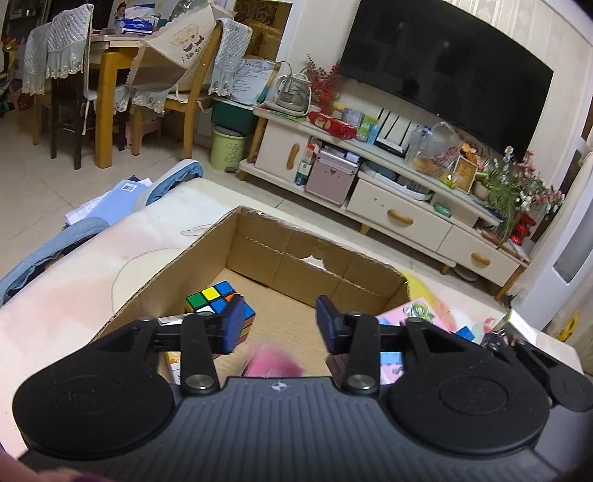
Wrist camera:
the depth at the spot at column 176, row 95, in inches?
48.3 inches
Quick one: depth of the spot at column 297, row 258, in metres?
0.309 metres
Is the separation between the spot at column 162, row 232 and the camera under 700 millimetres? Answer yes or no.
Yes
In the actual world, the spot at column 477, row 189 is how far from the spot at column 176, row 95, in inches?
64.7 inches
